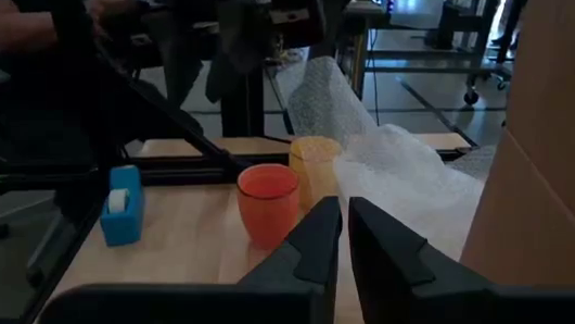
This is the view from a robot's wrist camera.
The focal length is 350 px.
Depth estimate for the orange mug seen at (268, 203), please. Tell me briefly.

Roughly 46.8 cm from the viewpoint.

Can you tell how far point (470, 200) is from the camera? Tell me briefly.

I'd say 43.5 cm.

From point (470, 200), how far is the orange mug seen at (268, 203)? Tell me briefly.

25.9 cm

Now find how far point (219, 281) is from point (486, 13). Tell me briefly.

276.6 cm

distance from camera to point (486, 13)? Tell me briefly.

Estimated at 242.2 cm.

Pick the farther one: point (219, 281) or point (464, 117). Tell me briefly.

Farther: point (464, 117)

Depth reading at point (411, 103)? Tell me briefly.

That's 277.9 cm.

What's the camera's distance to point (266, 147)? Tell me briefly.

Around 79.7 cm.

